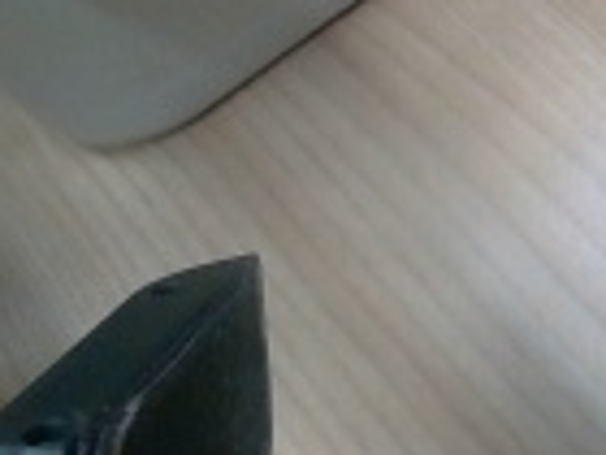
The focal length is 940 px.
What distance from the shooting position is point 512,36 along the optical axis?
19.8cm

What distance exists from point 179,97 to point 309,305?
0.055 meters

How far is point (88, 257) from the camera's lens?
208 millimetres

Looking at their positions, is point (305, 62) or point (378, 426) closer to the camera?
point (378, 426)

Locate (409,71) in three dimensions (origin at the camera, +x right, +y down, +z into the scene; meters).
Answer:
(0.023, -0.033, 0.203)

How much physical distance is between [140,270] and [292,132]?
0.137 ft

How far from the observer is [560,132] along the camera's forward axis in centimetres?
18.2

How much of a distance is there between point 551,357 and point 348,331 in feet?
0.127

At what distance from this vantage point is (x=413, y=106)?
198mm

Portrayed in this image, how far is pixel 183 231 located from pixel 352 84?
0.047 metres

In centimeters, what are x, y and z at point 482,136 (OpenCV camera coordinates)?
(3.6, -1.8, 18.8)

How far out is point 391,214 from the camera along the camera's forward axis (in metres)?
0.187

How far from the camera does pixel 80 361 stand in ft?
0.260

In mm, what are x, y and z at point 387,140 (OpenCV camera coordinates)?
(18, -18, 196)

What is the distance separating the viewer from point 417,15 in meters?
0.209

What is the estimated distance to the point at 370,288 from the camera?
0.180 m

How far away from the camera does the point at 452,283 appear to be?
174 millimetres

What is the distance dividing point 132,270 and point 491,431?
8.3cm

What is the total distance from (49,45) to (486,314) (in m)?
0.094
